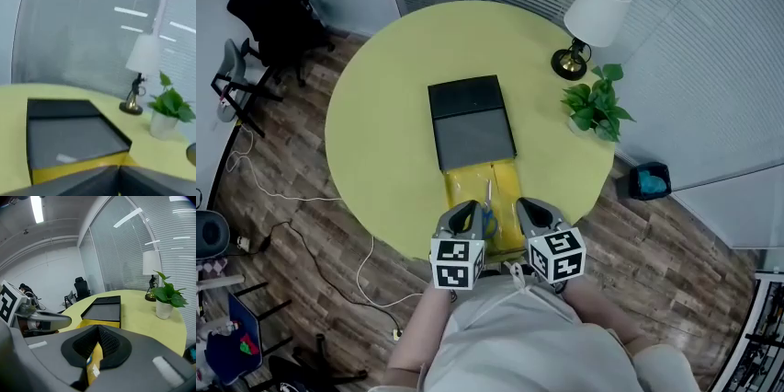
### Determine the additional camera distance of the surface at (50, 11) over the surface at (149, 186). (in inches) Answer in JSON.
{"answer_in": 31.8}

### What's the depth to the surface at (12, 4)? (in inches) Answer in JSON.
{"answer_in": 35.9}

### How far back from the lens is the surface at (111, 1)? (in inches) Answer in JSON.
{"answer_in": 30.0}

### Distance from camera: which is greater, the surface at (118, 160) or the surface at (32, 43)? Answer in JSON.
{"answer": "surface at (32, 43)"}

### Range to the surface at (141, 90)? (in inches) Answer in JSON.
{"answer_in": 25.2}

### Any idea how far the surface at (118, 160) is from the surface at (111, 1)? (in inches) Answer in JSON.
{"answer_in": 36.4}

